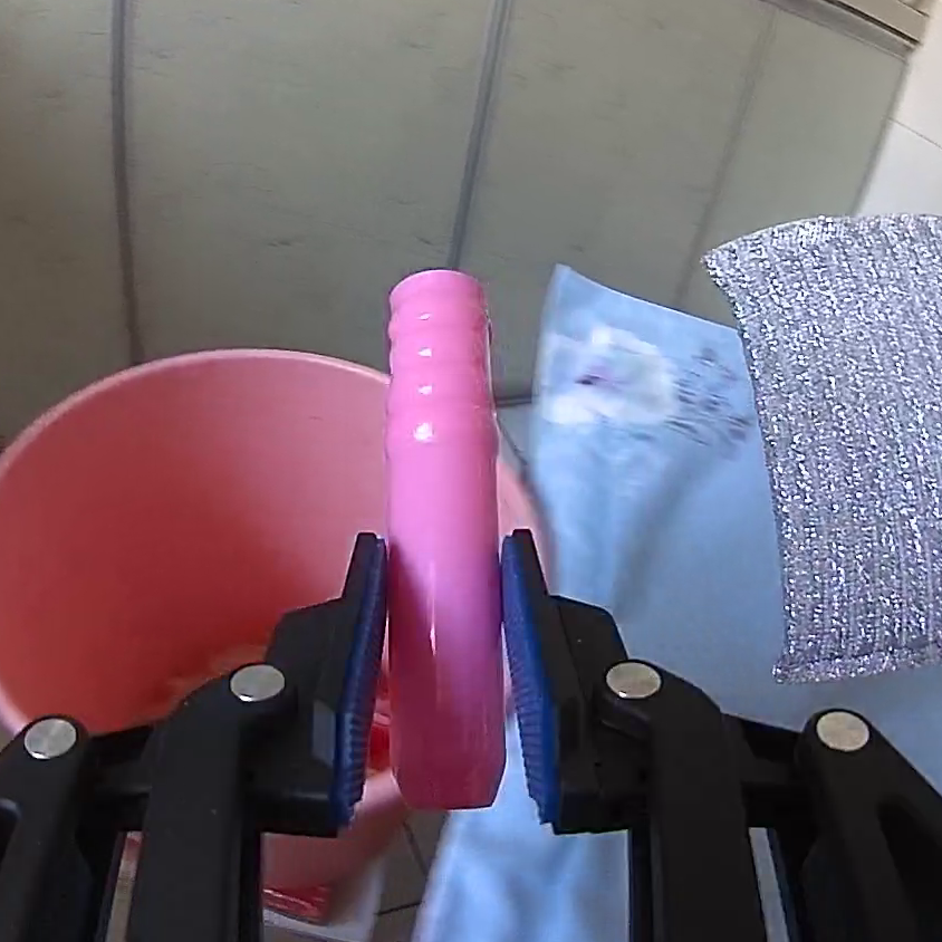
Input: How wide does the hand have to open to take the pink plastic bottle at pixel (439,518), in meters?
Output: ~0.020 m
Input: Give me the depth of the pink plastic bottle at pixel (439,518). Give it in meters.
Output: ~0.124 m
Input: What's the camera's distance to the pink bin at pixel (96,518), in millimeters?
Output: ~296 mm
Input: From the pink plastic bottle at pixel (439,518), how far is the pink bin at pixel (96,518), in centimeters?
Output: ~24.3 cm
